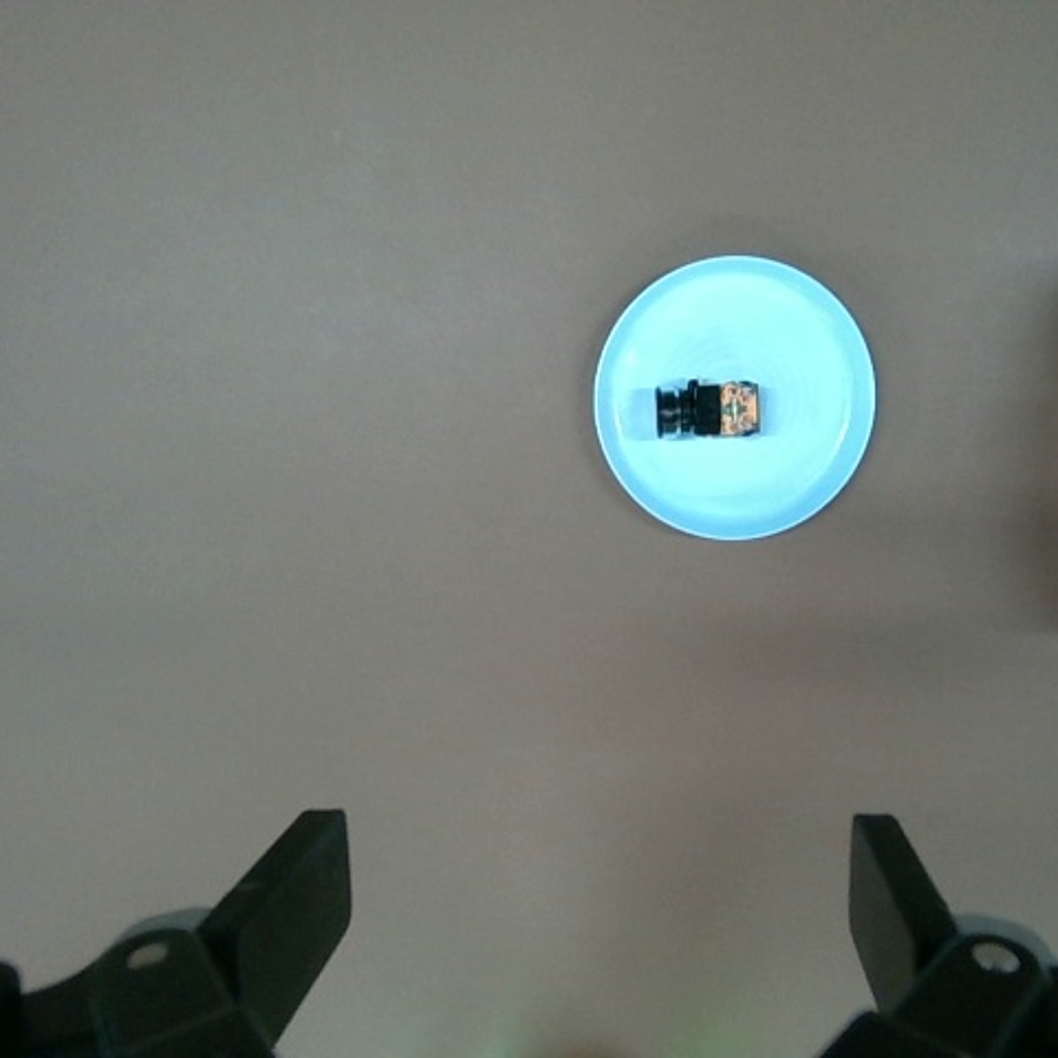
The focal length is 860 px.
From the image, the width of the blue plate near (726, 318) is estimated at 19 centimetres.
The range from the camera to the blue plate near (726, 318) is 57 centimetres.
